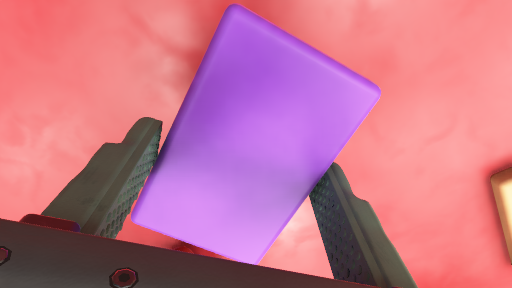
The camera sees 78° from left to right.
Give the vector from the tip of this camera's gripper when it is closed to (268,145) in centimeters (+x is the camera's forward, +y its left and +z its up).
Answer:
(-1.9, -1.3, 0.6)

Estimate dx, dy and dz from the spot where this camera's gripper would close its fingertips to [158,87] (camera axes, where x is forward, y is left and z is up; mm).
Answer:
(40, 52, 41)

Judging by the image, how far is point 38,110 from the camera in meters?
0.20

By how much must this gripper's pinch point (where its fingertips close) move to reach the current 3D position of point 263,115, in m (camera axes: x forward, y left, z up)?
(-0.025, -0.011, 0.018)

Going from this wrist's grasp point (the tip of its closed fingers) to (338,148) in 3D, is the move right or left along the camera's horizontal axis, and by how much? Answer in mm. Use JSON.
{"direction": "right", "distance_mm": 43}

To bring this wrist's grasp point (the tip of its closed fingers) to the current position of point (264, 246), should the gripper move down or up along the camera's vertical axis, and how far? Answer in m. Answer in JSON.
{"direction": "down", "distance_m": 0.045}

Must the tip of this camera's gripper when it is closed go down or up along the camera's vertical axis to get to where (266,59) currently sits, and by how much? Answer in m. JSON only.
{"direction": "up", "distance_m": 0.038}

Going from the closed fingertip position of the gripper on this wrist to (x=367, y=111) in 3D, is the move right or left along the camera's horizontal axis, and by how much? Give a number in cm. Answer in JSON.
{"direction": "right", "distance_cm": 5.3}

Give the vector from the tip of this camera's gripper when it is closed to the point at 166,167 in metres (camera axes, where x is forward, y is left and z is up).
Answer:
(-0.016, 0.031, -0.003)

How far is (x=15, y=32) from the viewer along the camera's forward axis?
17.6 cm

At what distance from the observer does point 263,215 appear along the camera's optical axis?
0.15 meters

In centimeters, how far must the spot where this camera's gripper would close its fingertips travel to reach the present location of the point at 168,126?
7.3

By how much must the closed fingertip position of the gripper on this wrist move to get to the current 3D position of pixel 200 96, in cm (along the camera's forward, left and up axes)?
(-3.0, 1.4, 2.5)

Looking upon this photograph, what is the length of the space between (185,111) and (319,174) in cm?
6.4

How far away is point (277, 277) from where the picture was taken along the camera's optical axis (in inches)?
2.52

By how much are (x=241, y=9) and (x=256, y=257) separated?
4.60 inches

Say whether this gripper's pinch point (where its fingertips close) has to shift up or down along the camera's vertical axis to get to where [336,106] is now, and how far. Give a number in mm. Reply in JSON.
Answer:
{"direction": "up", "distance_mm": 22}

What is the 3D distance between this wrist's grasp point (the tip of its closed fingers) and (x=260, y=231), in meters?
0.04

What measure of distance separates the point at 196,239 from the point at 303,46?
102mm

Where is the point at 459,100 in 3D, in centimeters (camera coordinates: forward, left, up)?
(20.3, -13.1, 2.8)
